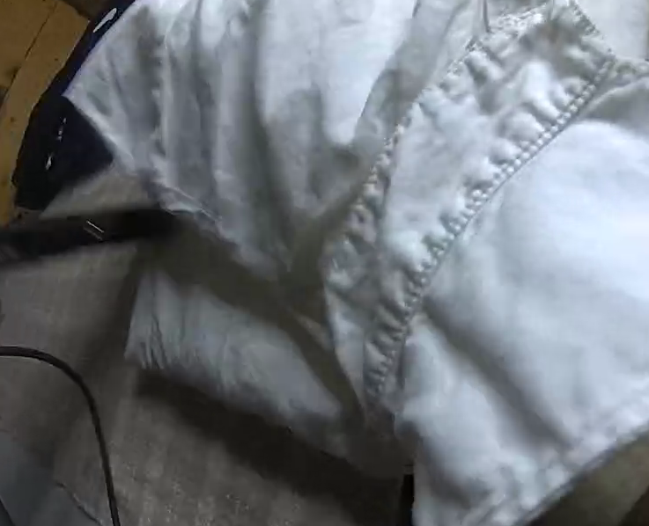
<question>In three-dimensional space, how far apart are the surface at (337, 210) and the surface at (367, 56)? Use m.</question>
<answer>Straight-line distance, the surface at (337, 210) to the surface at (367, 56): 0.045 m.</answer>
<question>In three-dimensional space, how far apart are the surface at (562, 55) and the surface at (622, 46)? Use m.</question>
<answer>Straight-line distance, the surface at (562, 55) to the surface at (622, 46): 0.025 m.</answer>
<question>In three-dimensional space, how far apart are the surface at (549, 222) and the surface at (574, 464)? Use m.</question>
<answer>Straight-line distance, the surface at (549, 222) to the surface at (574, 464): 0.045 m.</answer>
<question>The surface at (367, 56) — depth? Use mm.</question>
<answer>Measured from the camera, the surface at (367, 56) is 145 mm away.</answer>
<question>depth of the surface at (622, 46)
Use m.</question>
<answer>From the lens, the surface at (622, 46) is about 0.120 m away.</answer>
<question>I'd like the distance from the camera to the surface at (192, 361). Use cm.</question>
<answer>The range from the camera to the surface at (192, 361) is 21.5 cm.</answer>
